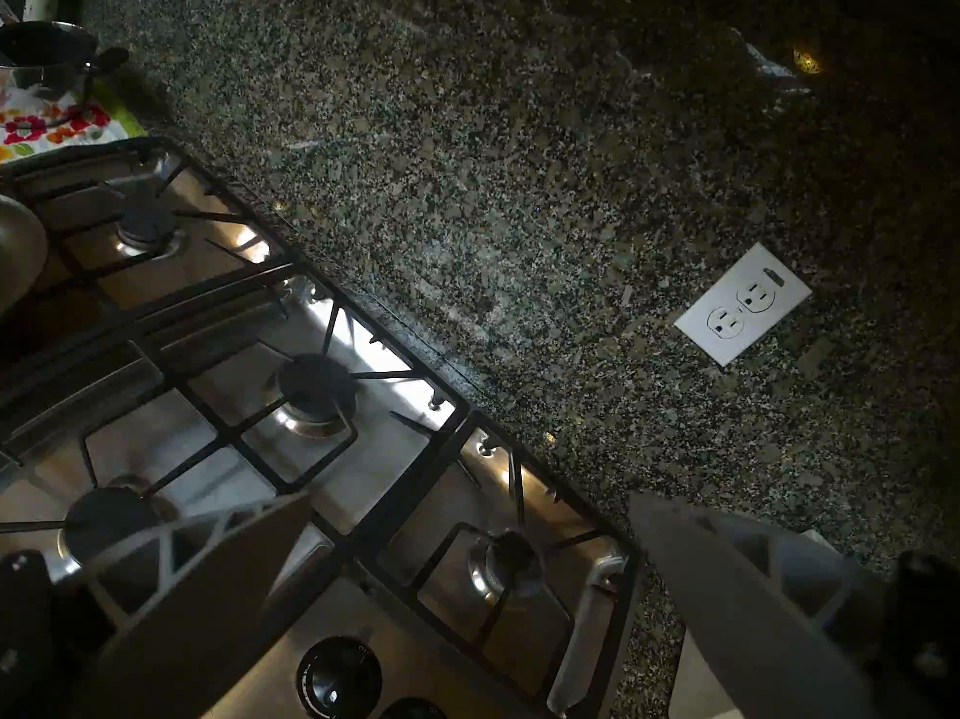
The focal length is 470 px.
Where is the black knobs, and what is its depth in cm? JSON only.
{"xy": [340, 679], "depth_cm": 34.2}
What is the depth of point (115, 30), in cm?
67.1
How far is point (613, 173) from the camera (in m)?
0.44
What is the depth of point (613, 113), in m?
0.41
